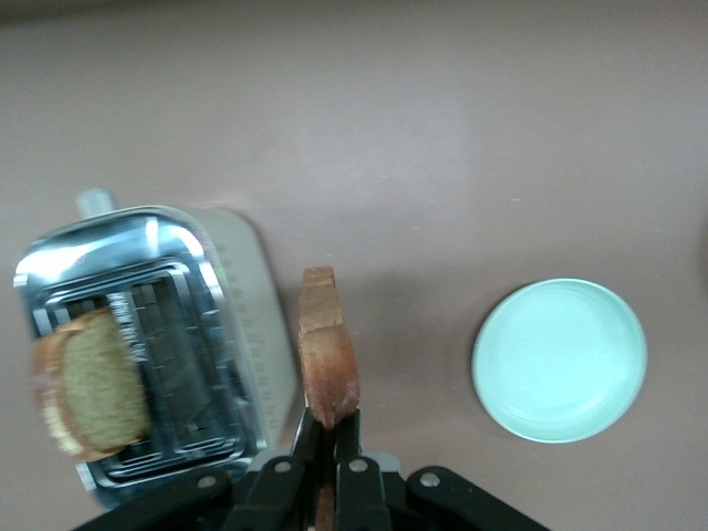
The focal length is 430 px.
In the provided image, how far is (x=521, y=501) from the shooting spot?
1.777ft

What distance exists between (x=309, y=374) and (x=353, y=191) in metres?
0.370

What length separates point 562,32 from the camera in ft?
1.558

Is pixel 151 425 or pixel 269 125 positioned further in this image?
pixel 269 125

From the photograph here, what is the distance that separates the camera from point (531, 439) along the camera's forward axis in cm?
51.0

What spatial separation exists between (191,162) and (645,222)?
53.3 cm

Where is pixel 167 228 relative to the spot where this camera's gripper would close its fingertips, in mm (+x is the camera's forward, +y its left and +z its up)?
(151, 130, 93)

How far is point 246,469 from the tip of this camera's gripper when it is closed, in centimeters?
21.8

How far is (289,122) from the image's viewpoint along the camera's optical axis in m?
0.485

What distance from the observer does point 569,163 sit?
49.2 cm

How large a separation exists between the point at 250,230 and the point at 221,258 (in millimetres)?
122

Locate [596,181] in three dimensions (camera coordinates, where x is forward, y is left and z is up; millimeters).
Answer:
(494, -278, 103)

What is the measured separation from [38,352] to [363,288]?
315 mm

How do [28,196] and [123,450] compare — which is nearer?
[123,450]

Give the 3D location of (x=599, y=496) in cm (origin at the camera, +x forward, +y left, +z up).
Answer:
(54.1, -30.7, -28.8)

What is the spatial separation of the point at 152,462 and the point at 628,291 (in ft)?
1.753

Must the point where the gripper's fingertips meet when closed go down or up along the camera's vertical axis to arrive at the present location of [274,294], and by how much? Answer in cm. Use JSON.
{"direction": "up", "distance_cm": 3.4}

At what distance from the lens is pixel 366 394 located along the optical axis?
524mm

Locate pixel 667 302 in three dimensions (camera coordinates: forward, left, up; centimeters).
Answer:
(51.2, -37.3, -3.9)

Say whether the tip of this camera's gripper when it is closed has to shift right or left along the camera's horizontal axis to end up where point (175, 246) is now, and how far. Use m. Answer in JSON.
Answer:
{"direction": "left", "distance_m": 0.125}

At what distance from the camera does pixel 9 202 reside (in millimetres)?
494

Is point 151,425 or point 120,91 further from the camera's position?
point 120,91

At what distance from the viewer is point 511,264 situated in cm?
50.6

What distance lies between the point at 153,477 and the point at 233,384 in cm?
10.3

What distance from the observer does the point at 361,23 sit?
47.3 centimetres
